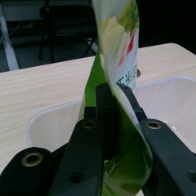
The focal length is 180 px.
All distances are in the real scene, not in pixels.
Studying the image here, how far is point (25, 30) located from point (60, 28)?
1.049m

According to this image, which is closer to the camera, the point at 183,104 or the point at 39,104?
the point at 183,104

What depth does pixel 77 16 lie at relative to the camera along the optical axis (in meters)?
1.132

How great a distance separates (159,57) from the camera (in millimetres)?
481

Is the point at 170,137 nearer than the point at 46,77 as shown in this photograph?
Yes

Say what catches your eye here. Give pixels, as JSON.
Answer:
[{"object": "pouch", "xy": [118, 53]}]

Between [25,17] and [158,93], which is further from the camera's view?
[25,17]

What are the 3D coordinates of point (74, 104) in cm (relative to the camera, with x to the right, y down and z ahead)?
(-2.5, 0.7, 18.9)

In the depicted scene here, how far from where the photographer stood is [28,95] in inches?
12.50

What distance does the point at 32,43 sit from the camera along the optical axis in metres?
1.705

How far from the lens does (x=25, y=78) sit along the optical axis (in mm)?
350

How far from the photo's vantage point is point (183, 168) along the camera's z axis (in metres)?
0.053

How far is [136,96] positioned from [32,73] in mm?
231

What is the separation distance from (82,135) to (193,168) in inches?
1.55

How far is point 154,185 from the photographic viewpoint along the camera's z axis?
0.065 m

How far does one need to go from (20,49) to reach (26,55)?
0.393 feet

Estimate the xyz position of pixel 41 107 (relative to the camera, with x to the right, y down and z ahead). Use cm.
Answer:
(-9.6, 1.6, 30.1)

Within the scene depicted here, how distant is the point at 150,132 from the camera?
0.071 m
